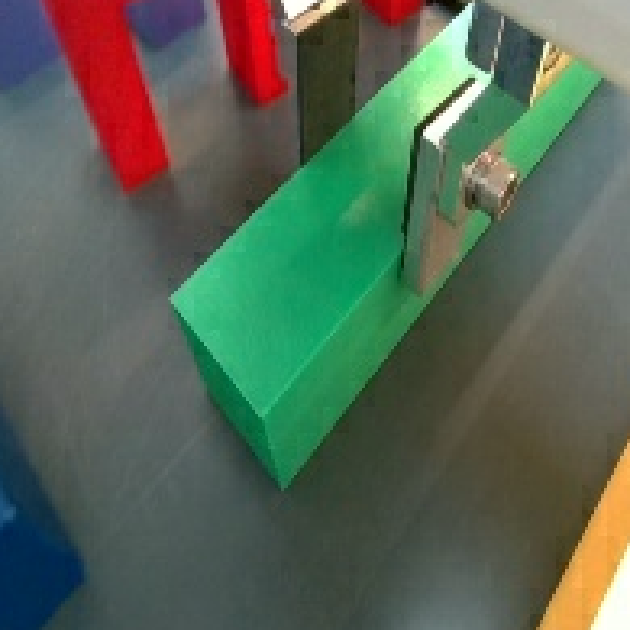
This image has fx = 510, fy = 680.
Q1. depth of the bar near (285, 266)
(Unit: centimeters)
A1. 14.7cm.

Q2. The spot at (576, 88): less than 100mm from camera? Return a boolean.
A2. False

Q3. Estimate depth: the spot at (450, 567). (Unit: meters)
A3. 0.133m.

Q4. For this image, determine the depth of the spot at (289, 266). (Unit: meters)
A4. 0.147m.

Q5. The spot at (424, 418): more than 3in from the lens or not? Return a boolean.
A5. True

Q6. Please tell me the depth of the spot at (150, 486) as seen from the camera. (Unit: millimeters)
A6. 149mm.

